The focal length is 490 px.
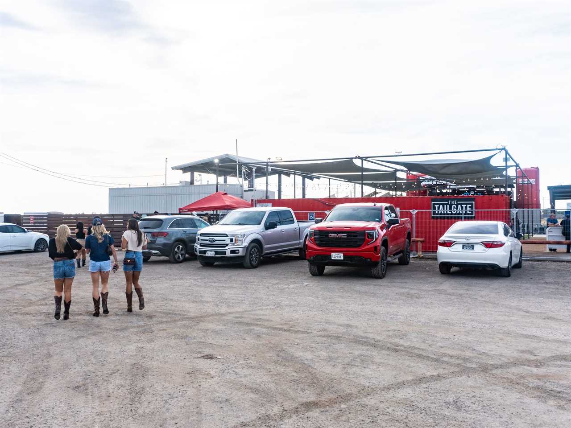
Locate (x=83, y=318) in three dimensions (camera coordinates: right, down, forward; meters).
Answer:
(-3.33, 1.73, 8.04)

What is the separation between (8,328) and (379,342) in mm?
5521

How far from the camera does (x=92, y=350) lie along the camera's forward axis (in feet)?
20.1

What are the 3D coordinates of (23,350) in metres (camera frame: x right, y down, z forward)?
(-3.32, 1.73, 6.18)

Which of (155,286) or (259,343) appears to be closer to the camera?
(259,343)

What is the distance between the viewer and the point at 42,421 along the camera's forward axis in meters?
4.02

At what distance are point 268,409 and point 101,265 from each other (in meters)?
5.23

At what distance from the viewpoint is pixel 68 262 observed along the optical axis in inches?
319

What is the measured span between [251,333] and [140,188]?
120 ft

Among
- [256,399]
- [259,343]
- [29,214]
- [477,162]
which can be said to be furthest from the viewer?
[29,214]

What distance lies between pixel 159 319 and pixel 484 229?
9.04 metres

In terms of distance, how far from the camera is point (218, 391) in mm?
4641

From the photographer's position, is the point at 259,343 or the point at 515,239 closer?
the point at 259,343

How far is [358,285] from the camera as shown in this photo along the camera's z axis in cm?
1162

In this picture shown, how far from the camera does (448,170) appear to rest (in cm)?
2203

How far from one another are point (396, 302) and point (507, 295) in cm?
257

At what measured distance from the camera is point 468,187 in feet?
73.8

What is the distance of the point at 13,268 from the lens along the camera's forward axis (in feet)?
53.2

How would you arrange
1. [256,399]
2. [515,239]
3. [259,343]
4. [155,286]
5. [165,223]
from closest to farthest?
[256,399] < [259,343] < [155,286] < [515,239] < [165,223]

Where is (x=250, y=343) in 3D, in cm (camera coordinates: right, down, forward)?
(-45, 170, 636)

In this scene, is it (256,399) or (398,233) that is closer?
(256,399)

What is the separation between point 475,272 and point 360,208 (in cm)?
376

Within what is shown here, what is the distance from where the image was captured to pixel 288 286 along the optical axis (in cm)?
1163
